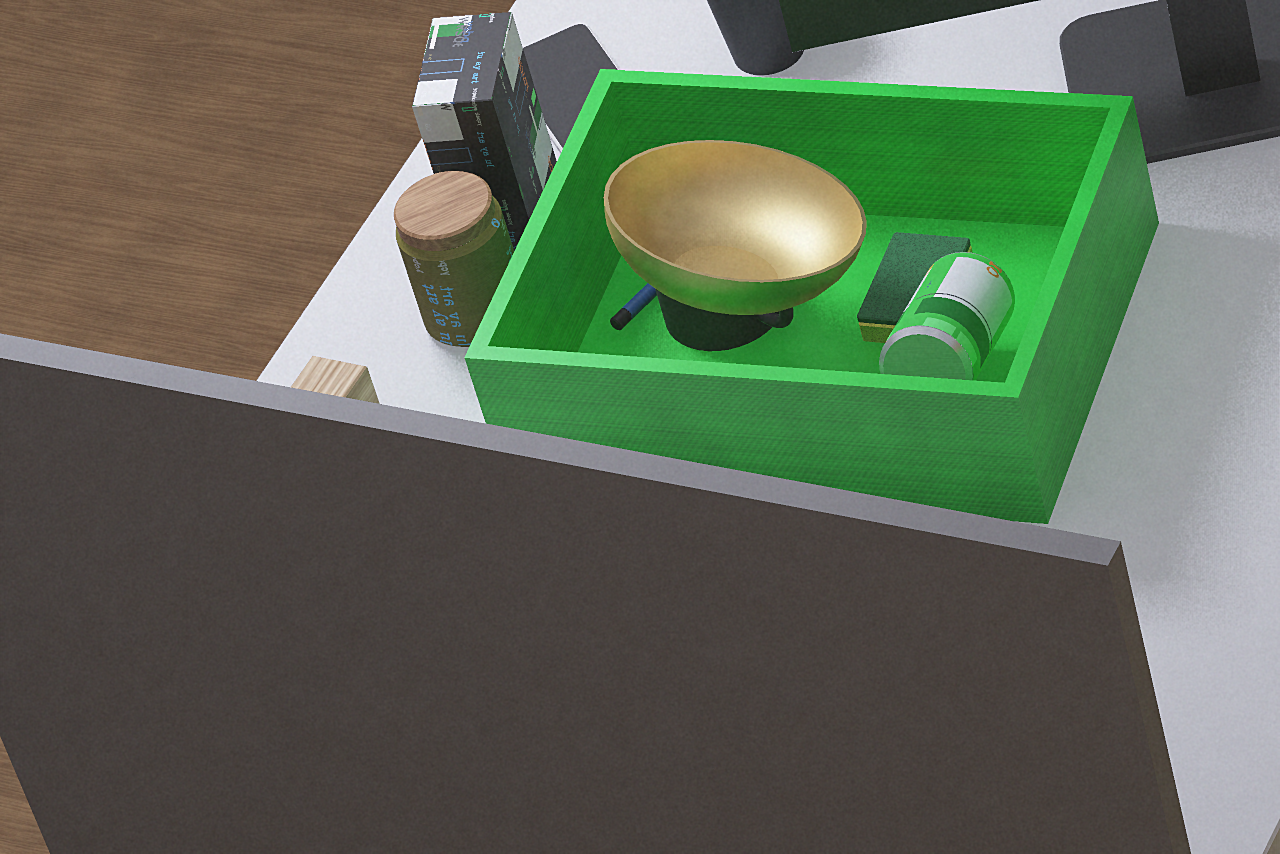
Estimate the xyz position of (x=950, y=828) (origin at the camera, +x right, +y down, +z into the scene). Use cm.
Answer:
(19.2, 24.8, 358.9)

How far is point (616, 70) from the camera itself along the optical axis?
4185 millimetres

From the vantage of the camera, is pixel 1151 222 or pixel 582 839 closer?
pixel 582 839

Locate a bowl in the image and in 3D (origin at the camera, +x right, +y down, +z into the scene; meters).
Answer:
(733,225), at (0.066, -0.142, 4.085)

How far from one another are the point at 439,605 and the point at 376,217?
0.709m

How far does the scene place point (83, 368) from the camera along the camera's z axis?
3.656 meters

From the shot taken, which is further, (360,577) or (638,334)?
(638,334)

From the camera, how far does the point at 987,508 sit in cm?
393.9

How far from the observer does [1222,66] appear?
13.726ft

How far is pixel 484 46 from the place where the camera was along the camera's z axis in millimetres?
4182

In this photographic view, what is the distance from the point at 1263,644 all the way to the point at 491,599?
53.2 centimetres

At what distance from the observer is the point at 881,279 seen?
4102mm

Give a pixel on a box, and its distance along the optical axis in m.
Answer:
(484, 112), 4.147 m

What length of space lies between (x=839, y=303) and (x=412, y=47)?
1627 millimetres

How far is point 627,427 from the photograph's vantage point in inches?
157.33

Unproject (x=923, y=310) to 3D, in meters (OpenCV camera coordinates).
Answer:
(0.193, -0.079, 3.957)

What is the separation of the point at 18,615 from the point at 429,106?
20.28 inches

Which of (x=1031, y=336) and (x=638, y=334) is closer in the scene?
(x=1031, y=336)

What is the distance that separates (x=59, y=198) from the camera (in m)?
5.640
